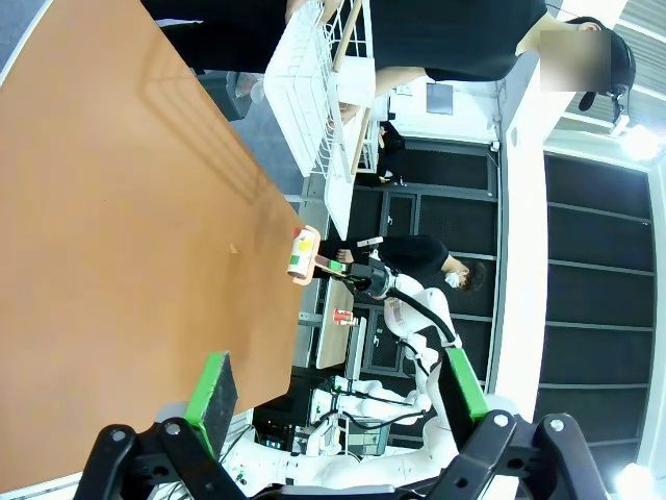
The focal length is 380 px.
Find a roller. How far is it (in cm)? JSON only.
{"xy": [303, 256], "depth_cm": 82.1}
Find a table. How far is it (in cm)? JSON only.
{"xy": [116, 228], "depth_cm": 41.8}
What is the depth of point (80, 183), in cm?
34.9
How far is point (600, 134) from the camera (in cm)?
309.7
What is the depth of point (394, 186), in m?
3.734
